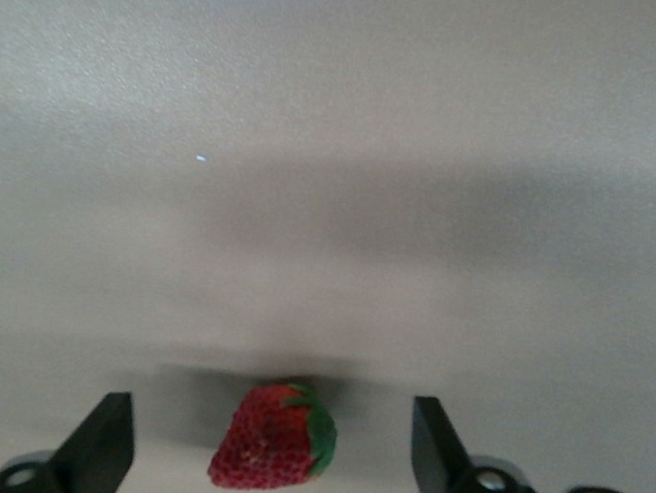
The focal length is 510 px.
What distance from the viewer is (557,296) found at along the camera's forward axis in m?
0.167

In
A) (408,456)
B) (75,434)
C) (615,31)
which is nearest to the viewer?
(75,434)

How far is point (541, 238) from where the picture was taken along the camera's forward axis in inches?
6.41

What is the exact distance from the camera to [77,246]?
6.40 inches

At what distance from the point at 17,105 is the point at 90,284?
61mm

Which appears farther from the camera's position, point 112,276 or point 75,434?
point 112,276

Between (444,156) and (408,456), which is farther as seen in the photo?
(408,456)

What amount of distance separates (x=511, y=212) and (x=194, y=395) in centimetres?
12.0

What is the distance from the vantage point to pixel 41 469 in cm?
11.1

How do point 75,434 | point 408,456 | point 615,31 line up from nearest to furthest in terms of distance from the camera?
point 75,434 < point 615,31 < point 408,456

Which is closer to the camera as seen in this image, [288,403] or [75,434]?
[75,434]

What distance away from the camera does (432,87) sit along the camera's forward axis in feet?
0.501

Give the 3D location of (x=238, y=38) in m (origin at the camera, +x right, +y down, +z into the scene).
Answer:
(-0.027, -0.062, 0.149)

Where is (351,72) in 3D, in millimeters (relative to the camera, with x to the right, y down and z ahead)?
(7, -52, 152)

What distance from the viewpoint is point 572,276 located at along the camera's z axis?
0.166 m

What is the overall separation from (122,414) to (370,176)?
0.100 meters

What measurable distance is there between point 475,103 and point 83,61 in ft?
0.394

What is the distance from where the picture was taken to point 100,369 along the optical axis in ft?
0.564

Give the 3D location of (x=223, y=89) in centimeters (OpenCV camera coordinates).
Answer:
(-3.2, -4.8, 15.2)

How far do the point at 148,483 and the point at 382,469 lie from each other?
0.082 m

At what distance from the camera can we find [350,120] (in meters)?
0.155

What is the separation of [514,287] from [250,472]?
0.325ft

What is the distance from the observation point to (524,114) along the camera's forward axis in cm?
15.5
